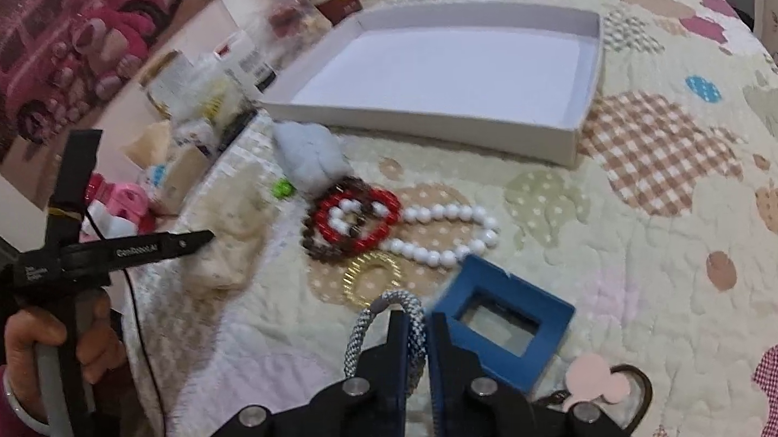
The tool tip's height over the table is 2.1 inches.
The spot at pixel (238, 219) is 1.3 inches above the table.
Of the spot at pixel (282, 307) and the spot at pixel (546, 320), the spot at pixel (282, 307) is lower.
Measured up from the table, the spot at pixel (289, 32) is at 1.8 inches.
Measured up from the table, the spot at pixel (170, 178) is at 1.3 inches.
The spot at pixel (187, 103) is 2.6 inches above the table.
